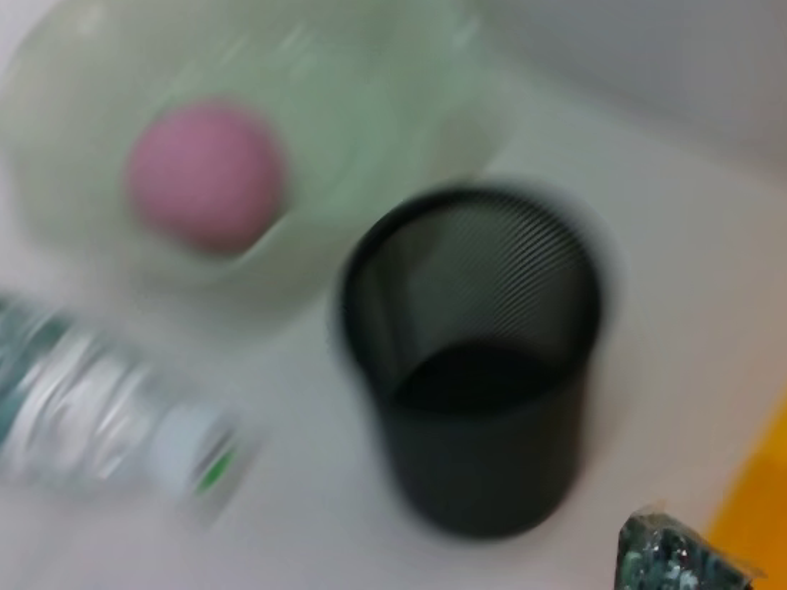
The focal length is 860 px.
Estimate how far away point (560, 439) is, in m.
0.278
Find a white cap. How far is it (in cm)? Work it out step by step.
Position in the image: (193, 446)
Endpoints: (176, 497), (207, 405)
Apparent size = sqrt((207 - 176)**2 + (497 - 405)**2) = 97 px
True size ~ 3.4 cm
Depth = focal length * true size / apparent size = 860 * 3.4 / 97 = 30.1 cm
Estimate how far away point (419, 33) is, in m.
0.432
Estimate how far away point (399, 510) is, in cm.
32.9
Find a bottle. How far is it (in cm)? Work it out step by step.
Position in the image: (87, 419)
Endpoints: (92, 492), (119, 342)
Apparent size = sqrt((119 - 92)**2 + (492 - 342)**2) = 152 px
True size ~ 6.1 cm
Depth = focal length * true size / apparent size = 860 * 6.1 / 152 = 34.5 cm
